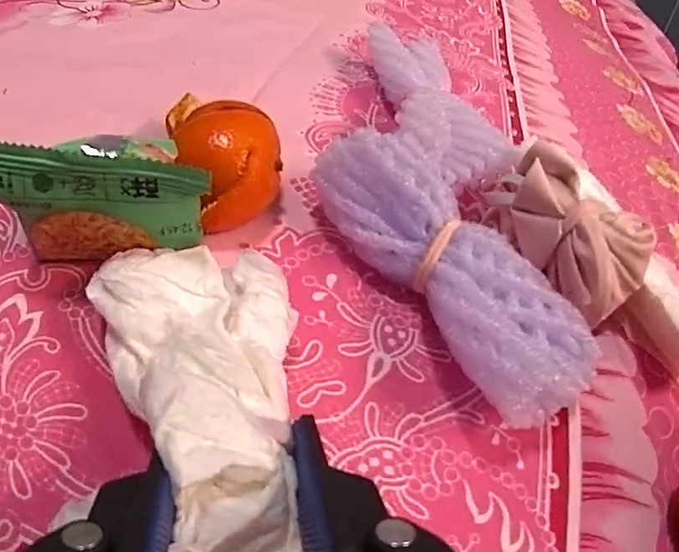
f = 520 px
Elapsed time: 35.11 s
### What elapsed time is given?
The elapsed time given is 35.11 s.

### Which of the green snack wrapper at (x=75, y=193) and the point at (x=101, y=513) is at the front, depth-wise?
The point at (x=101, y=513).

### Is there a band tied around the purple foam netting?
Yes, a band is wrapped around the purple netting.

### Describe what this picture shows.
A gripper holds a crumpled white tissue over a pink patterned cloth, with a green snack wrapper, an orange peel, bundled purple foam netting and a beige fabric bow lying nearby.

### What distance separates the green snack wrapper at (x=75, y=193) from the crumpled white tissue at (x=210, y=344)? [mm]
62 mm.

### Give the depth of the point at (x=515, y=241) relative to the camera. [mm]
220 mm.

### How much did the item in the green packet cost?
I can't tell the price from the photo.

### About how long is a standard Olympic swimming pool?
A standard Olympic swimming pool is 50 metres long.

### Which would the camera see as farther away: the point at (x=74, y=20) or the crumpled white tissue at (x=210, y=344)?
The point at (x=74, y=20).

